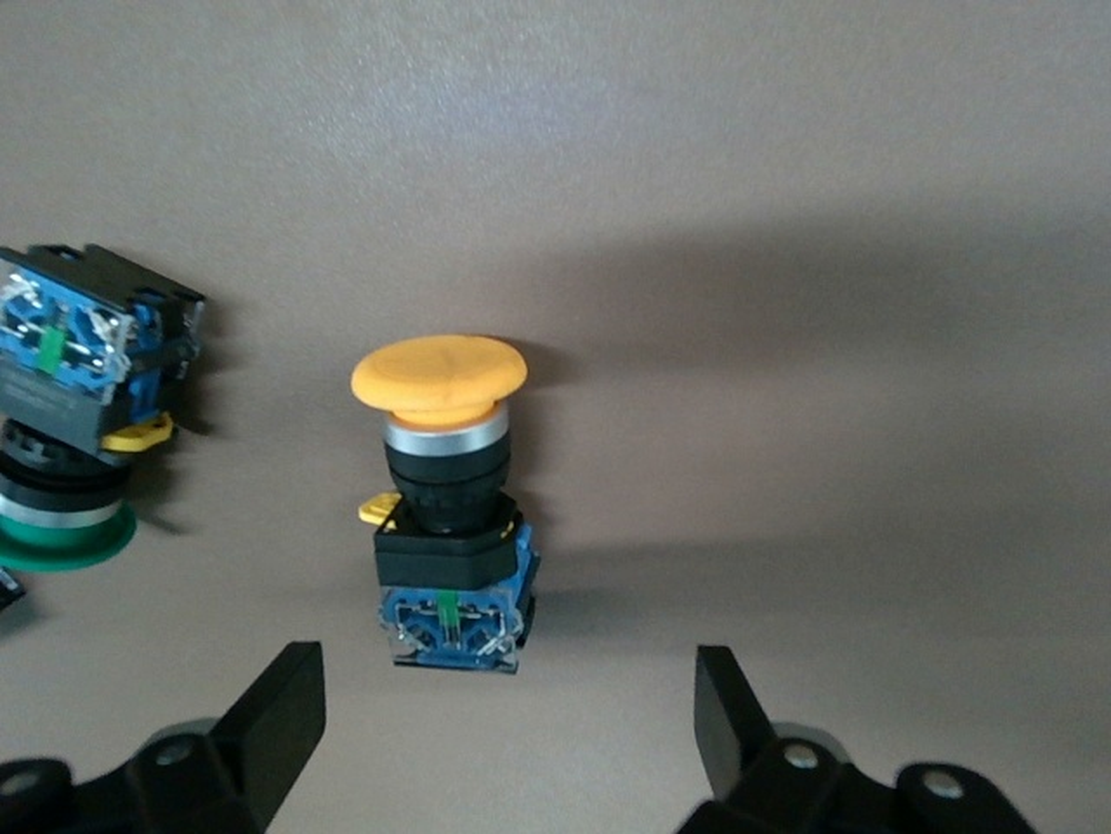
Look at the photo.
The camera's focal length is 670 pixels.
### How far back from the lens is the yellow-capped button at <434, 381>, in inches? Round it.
6 inches.

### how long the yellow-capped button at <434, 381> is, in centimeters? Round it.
4 centimeters.

